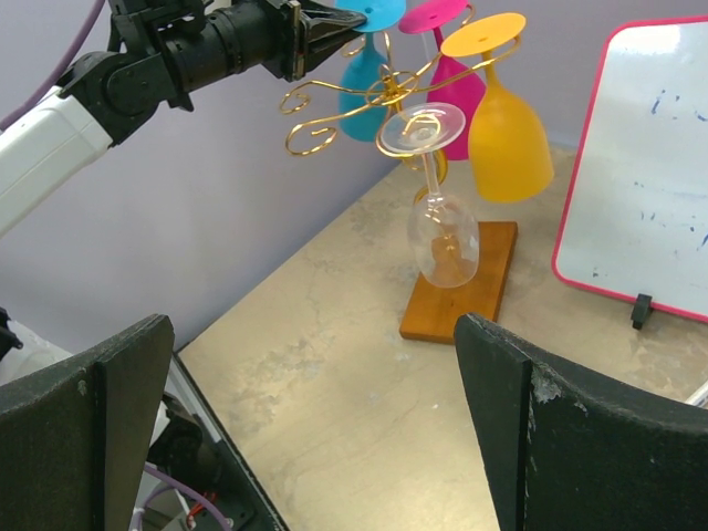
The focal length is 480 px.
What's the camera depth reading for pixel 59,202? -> About 65.4 cm.
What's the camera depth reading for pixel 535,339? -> About 60.8 cm.
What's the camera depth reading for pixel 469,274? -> About 50.3 cm.
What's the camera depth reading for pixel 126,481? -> About 11.0 cm.
